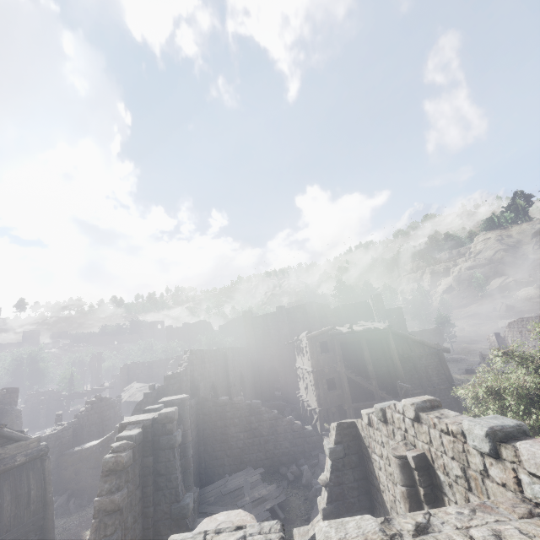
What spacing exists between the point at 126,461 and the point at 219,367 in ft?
56.2

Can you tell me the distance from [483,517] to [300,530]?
1126 centimetres

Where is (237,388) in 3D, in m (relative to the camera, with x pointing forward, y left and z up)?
(29.62, 3.56, -13.01)

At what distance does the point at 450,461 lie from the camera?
5.75m

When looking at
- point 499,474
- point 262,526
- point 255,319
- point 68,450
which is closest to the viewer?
point 262,526

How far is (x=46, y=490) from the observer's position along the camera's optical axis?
1127cm

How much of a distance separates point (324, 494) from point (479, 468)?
8369mm

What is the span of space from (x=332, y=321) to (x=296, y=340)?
11607 mm

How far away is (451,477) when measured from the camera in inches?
228

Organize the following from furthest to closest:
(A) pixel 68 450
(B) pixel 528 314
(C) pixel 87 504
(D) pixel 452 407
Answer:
1. (B) pixel 528 314
2. (D) pixel 452 407
3. (A) pixel 68 450
4. (C) pixel 87 504

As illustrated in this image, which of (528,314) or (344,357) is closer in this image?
(344,357)

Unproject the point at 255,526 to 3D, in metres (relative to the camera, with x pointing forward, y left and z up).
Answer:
(3.03, 0.17, -2.89)

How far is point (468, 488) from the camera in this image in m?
5.32

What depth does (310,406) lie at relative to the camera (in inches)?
965

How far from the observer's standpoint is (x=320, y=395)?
20781 mm

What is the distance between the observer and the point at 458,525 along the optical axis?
2.74m

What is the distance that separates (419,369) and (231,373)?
17.7 meters

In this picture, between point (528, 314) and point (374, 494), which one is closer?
point (374, 494)

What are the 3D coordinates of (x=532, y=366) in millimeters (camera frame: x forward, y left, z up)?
(9359, -9111, -3349)

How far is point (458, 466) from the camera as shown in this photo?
5535 mm

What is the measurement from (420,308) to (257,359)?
53.6 metres

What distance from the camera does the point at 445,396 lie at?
75.0ft

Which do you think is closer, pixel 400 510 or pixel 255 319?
pixel 400 510
